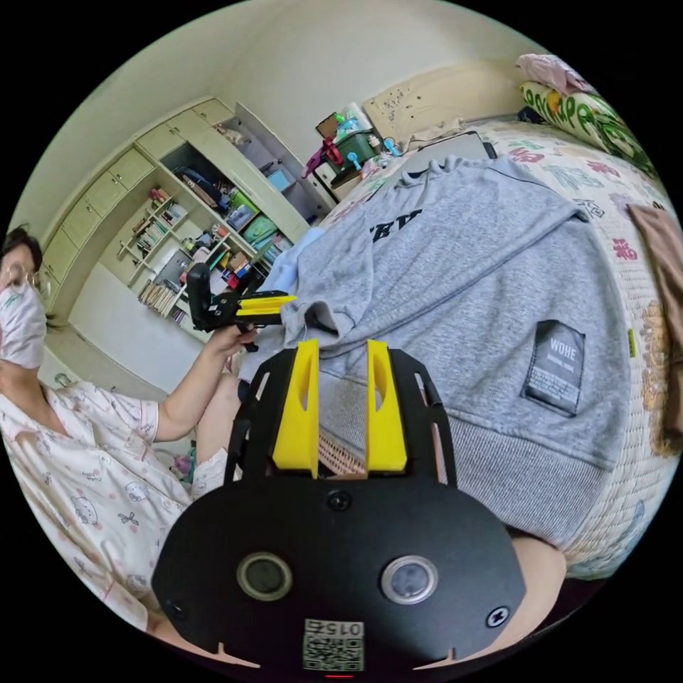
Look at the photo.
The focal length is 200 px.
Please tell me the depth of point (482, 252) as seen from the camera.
20.3 centimeters
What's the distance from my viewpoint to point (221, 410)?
42.7 centimeters
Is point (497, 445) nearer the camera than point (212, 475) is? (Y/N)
Y
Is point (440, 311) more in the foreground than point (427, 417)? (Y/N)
N
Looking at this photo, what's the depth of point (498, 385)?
12.8 centimeters
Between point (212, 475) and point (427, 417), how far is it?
47.2 centimeters
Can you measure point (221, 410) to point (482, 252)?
58.9 centimeters
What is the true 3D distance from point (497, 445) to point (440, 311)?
14.3 centimeters
